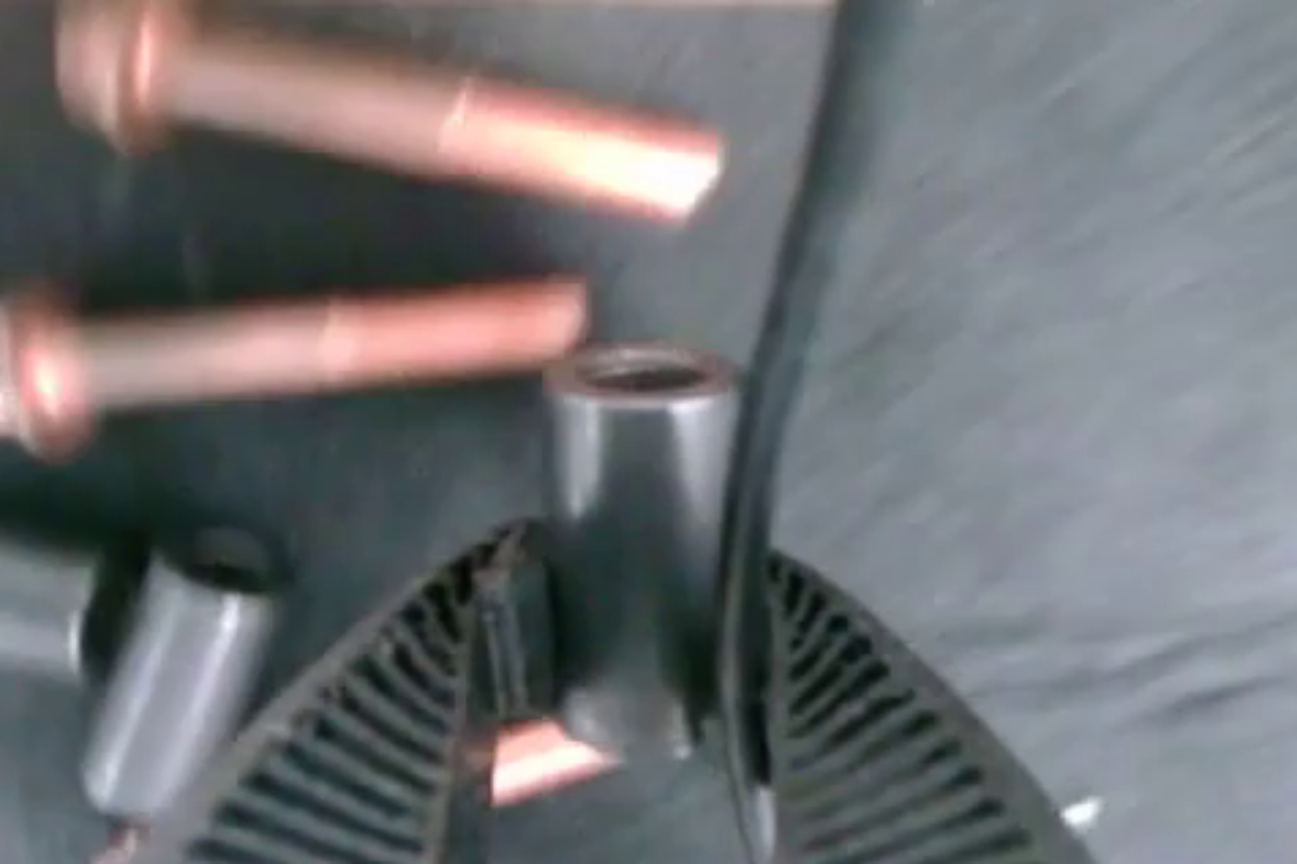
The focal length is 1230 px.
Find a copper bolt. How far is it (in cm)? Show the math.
Location: (143, 66)
Opposite edges: (59, 61), (721, 147)
Span in the image = √((721 − 59)² + (147 − 61)²) = 668 px
Actual span ≈ 7.4 cm
Depth = focal length × actual span / span in the image = 1230 × 7.4 / 668 = 13.6 cm
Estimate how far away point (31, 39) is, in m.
0.147
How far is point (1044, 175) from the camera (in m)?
0.138
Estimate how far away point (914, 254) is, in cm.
14.2
